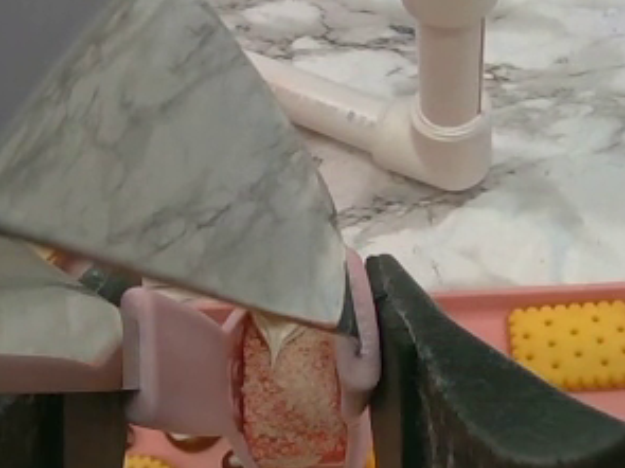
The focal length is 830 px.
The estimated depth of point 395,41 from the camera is 0.429 metres.
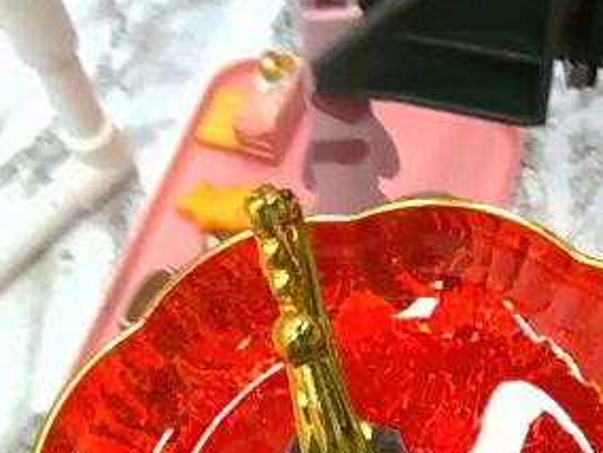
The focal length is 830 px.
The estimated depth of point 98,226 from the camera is 0.562 metres.
